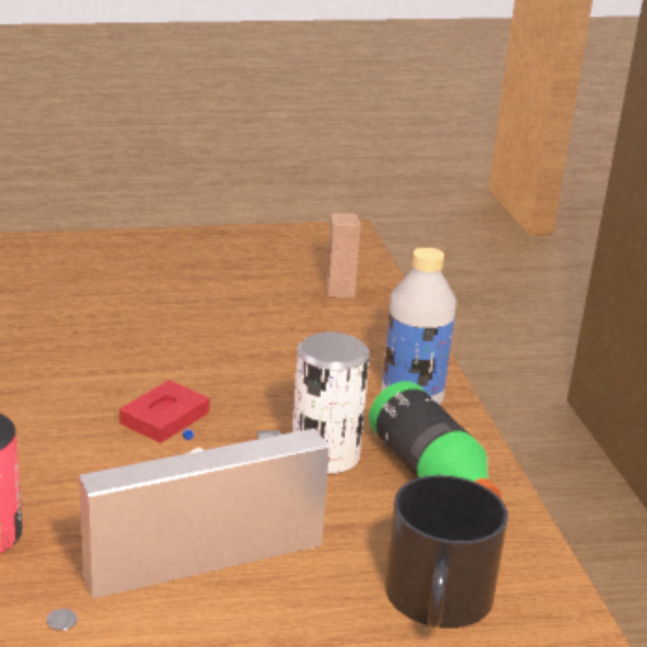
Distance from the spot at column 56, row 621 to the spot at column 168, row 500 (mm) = 129
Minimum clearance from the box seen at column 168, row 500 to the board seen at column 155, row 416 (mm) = 166
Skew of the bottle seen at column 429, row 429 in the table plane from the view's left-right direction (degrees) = 64
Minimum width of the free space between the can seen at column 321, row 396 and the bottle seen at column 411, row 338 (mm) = 92
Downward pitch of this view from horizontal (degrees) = 28
